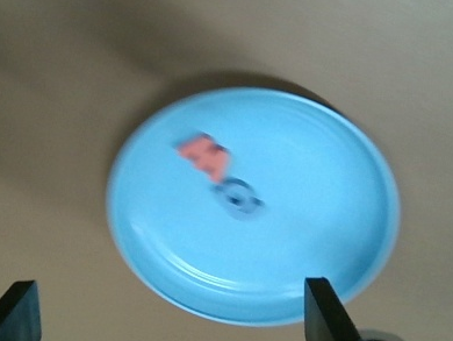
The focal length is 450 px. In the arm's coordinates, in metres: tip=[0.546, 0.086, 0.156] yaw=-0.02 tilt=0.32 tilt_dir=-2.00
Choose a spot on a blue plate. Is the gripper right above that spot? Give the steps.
Blue plate: pixel (247, 191)
Spot straight below the gripper: (212, 121)
Gap right in the picture ~ 0.025 m
Gap up in the picture ~ -0.053 m
Picture right, in the arm's axes = (cos(yaw), sin(yaw)) = (cos(-0.02), sin(-0.02)) = (1.000, -0.020)
Picture up, in the arm's axes = (-sin(yaw), cos(yaw)) = (0.020, 1.000)
Move = gap right * picture right + gap up * picture up = 0.025 * (1.000, -0.020) + (-0.053) * (0.020, 1.000) = (0.024, -0.053) m
New position = tip + move = (0.546, 0.086) + (0.024, -0.053) = (0.570, 0.033) m
Length of the move = sqrt(0.024**2 + (-0.053)**2) = 0.058 m
Lined up (within 0.02 m)? 0.058 >= 0.02, so no
